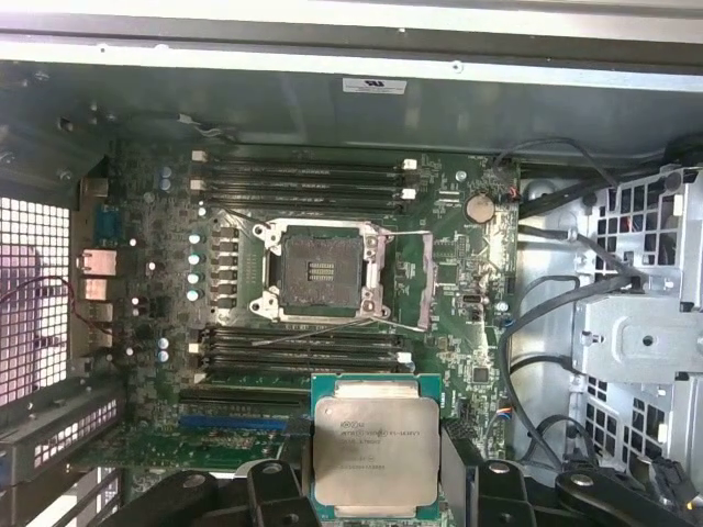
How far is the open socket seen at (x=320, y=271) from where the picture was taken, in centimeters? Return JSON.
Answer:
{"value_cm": 31.9}
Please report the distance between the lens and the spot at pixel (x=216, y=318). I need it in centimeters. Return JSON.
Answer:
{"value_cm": 32.3}
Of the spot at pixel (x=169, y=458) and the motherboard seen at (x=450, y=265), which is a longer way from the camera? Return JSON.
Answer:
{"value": "motherboard seen at (x=450, y=265)"}
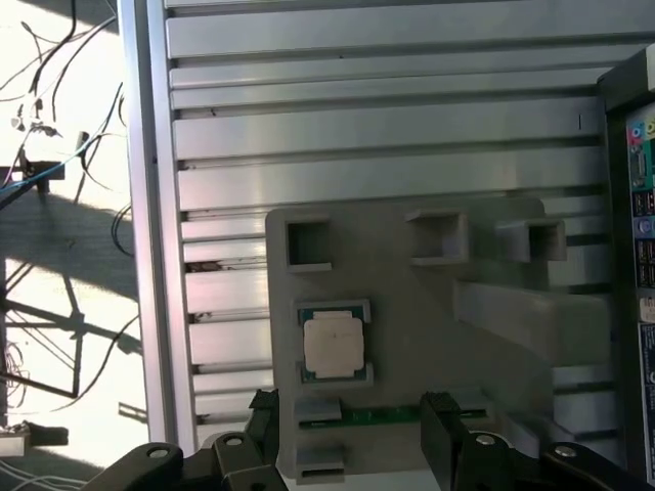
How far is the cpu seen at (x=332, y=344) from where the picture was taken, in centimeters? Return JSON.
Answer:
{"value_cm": 29.4}
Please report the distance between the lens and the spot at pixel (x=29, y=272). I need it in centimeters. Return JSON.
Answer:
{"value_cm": 111.6}
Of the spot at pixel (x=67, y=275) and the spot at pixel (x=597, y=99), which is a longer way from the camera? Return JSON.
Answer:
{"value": "spot at pixel (x=67, y=275)"}
